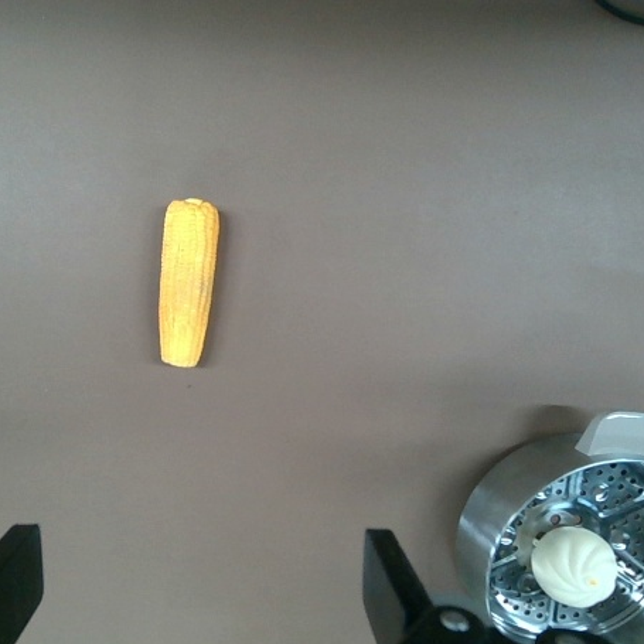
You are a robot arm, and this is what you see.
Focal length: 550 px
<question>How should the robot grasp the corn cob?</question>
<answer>It should close the gripper gently across the narrow sides of the cob near its middle.</answer>
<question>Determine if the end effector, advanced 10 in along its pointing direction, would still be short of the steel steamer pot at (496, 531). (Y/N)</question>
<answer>Y</answer>
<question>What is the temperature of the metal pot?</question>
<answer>The photo cannot show that.</answer>
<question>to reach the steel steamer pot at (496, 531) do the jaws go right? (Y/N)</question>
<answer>Y</answer>
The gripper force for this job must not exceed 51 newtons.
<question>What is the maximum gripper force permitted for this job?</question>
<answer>The maximum permitted gripper force is 51 newtons.</answer>
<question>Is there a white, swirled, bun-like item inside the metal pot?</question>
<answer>Yes, a white, swirled, bun-like item is inside the metal pot.</answer>
